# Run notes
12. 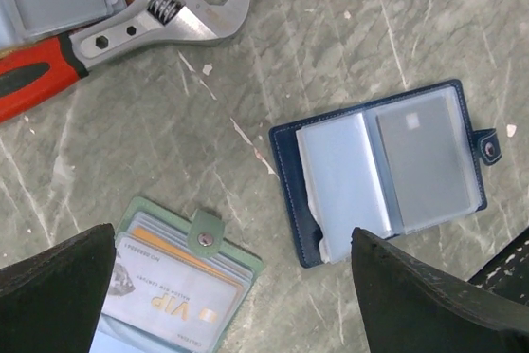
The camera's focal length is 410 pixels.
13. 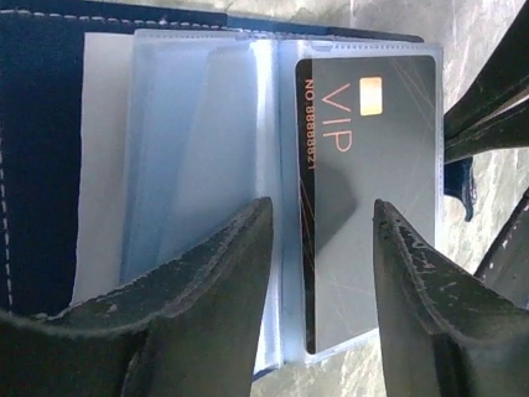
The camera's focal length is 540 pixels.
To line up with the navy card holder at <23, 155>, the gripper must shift left.
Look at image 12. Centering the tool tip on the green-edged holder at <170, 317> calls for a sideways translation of 0.048 m to the left.
